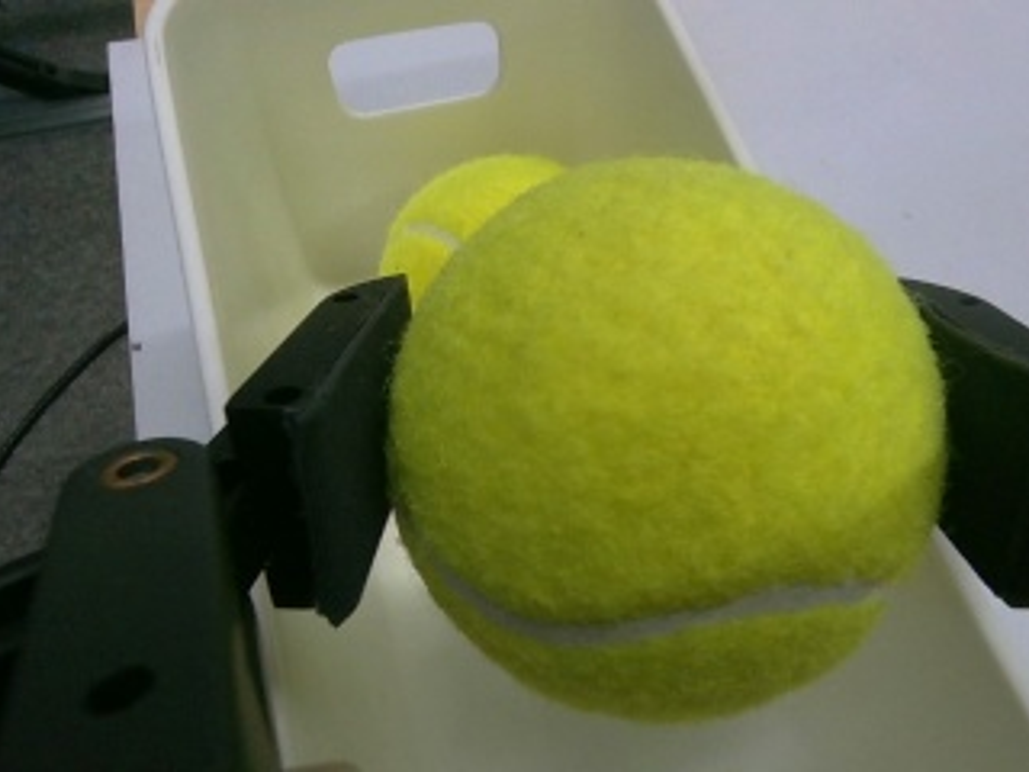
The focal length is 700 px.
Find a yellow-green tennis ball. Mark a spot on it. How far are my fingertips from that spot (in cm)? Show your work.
Where the fingertips would meet: at (631, 355), depth ≈ 10.8 cm
Yellow-green tennis ball: at (664, 448), depth ≈ 7.1 cm
Ahead = object depth − fingertip depth = 7.1 − 10.8 = -3.7 cm
Right of the fingertips ≈ 0.2 cm
Down from the fingertips ≈ 1.1 cm
Distance = √(ahead² + right² + down²) = √((-3.7)² + 0.2² + 1.1²) = 3.9 cm
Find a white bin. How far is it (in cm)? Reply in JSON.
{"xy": [297, 172], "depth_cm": 17.9}
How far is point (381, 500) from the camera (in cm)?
9.3
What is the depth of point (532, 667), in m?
0.081
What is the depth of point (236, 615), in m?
0.058
